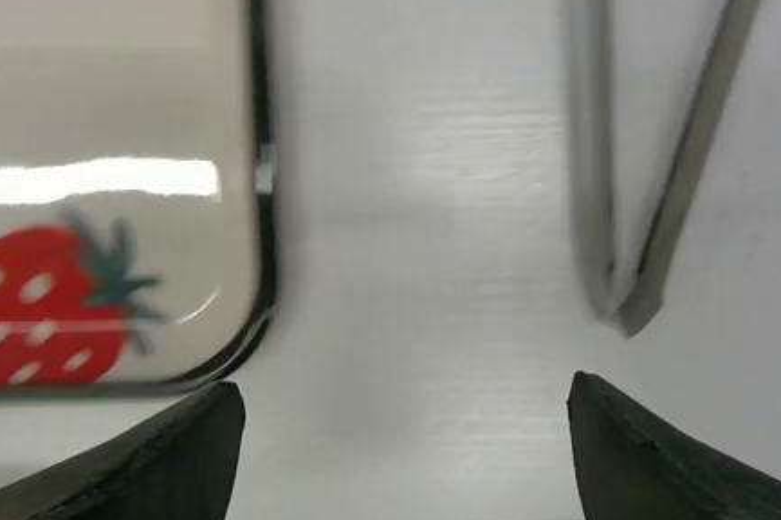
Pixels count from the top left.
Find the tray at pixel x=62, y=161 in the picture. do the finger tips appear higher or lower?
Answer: lower
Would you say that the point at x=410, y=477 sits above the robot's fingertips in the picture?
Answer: no
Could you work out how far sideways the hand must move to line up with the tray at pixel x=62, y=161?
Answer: left 12.0 cm
